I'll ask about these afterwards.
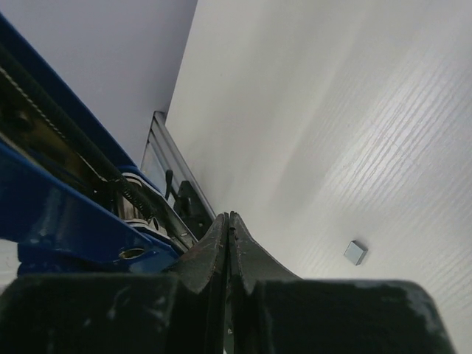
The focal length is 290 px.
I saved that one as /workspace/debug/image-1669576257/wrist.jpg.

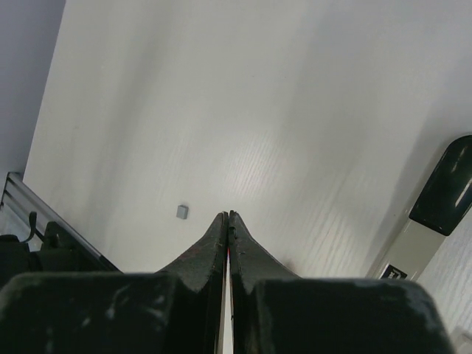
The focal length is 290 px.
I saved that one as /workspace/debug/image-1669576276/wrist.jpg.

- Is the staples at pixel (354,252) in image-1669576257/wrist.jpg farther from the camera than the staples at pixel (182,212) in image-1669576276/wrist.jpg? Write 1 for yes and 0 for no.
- 0
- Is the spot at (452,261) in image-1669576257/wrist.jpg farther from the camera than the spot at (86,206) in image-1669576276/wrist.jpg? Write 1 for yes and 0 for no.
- 0
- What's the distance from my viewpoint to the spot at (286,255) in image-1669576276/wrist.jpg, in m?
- Around 0.292 m.
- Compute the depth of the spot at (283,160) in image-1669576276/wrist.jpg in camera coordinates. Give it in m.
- Around 0.300 m.
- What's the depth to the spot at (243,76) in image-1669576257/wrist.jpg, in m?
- Around 0.354 m.
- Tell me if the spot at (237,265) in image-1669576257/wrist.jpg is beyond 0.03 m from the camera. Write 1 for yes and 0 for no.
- 1
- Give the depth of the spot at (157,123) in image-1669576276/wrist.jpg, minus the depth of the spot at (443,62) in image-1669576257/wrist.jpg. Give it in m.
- 0.219 m.
